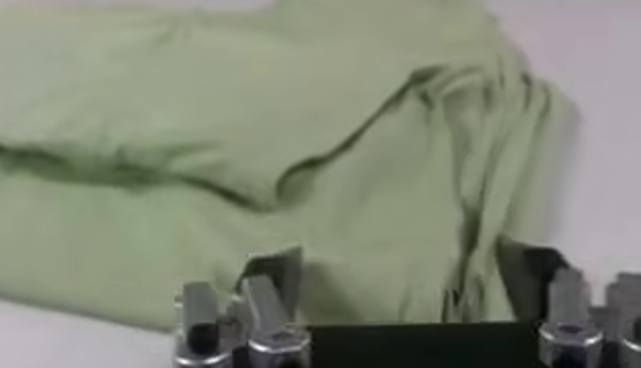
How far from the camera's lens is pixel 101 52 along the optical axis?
1.681ft

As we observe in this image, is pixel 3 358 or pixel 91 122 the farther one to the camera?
pixel 91 122

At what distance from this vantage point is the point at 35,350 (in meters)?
0.273

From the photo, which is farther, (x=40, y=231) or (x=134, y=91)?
(x=134, y=91)

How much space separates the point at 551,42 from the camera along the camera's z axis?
471 mm

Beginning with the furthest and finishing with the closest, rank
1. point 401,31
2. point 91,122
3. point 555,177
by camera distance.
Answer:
point 401,31, point 91,122, point 555,177

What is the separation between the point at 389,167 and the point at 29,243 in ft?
0.559

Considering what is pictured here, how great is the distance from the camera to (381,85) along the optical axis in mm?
411

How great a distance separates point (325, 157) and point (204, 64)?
16.1 centimetres

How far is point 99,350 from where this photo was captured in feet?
0.885

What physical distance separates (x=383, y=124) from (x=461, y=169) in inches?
2.05

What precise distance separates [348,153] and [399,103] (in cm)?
5.7

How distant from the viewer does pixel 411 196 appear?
0.328m

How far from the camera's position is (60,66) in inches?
19.42

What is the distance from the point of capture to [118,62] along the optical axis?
1.609ft

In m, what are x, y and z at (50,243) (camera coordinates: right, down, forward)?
(-0.120, 0.026, 0.323)

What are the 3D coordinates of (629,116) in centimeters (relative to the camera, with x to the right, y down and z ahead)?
(17.8, -3.8, 37.3)
